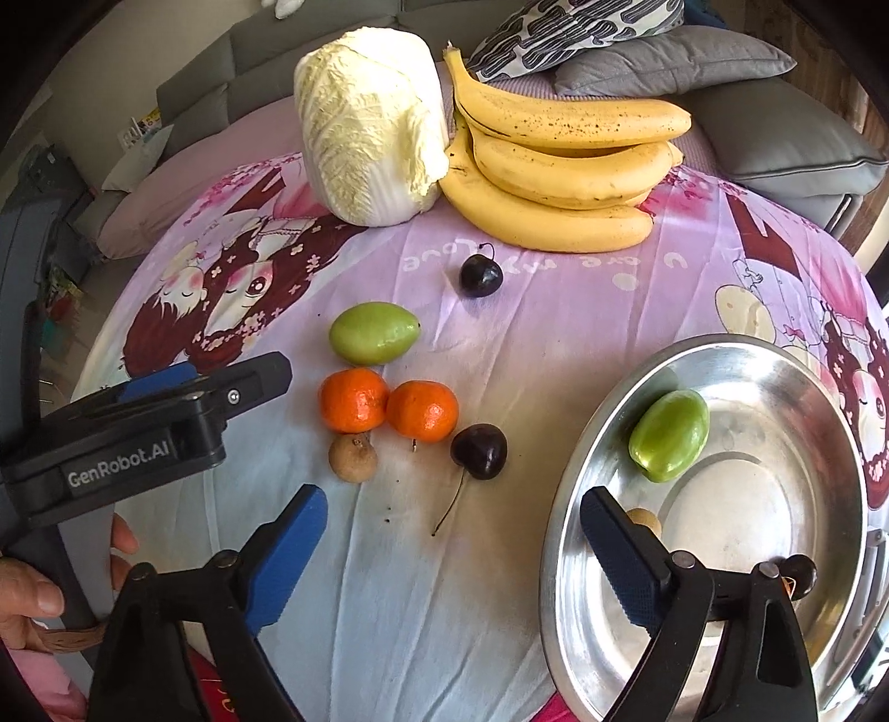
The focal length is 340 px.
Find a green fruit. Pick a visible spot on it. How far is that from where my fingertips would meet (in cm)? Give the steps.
Where the fingertips would meet: at (453, 485), depth ~ 12.9 cm
Green fruit: at (374, 332), depth ~ 18.6 cm
Ahead = object depth - fingertip depth = 18.6 - 12.9 = 5.7 cm
Right of the fingertips ~ -4.4 cm
Down from the fingertips ~ -7.0 cm
Total distance = sqrt(ahead**2 + right**2 + down**2) = sqrt(5.7**2 + (-4.4)**2 + (-7.0)**2) = 10.0 cm
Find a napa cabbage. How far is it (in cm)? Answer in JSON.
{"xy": [367, 128], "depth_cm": 15.8}
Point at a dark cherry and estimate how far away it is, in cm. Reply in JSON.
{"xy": [479, 451], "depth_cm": 16.2}
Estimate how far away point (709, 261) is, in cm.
20.2
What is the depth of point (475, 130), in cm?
19.3
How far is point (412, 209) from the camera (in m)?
0.245
